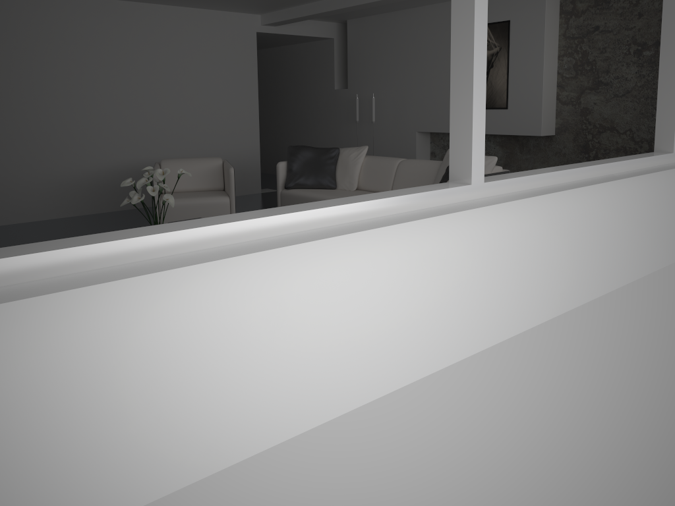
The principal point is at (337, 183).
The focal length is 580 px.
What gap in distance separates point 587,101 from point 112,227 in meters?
5.24

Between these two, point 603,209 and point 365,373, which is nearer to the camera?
point 365,373

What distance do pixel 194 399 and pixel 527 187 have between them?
1567mm

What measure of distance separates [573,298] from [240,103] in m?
5.58

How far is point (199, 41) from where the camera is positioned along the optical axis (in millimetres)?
7532

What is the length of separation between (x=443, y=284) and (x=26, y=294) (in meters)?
1.90

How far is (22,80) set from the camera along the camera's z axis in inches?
247

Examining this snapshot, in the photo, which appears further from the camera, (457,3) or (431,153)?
(431,153)

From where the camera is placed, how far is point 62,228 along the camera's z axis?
6.05 metres

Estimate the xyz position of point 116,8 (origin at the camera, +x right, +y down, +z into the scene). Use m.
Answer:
(-2.60, -2.05, 6.82)

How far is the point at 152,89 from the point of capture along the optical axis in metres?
7.19

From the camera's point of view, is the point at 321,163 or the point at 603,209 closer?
the point at 603,209

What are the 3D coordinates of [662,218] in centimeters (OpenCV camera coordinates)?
(239, 26, 426)

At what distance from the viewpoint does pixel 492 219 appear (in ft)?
9.47

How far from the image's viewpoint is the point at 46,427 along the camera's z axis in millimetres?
1615

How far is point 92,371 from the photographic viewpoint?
168 centimetres

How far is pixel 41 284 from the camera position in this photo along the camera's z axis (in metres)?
1.23

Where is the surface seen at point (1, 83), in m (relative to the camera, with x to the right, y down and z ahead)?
(-3.55, -1.06, 6.14)

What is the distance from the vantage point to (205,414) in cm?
194

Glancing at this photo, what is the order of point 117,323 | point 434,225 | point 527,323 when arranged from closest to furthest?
1. point 117,323
2. point 434,225
3. point 527,323

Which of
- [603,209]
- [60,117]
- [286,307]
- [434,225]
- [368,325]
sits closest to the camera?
[286,307]

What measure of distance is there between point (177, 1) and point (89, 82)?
1.42m

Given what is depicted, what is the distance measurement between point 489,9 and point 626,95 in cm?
184
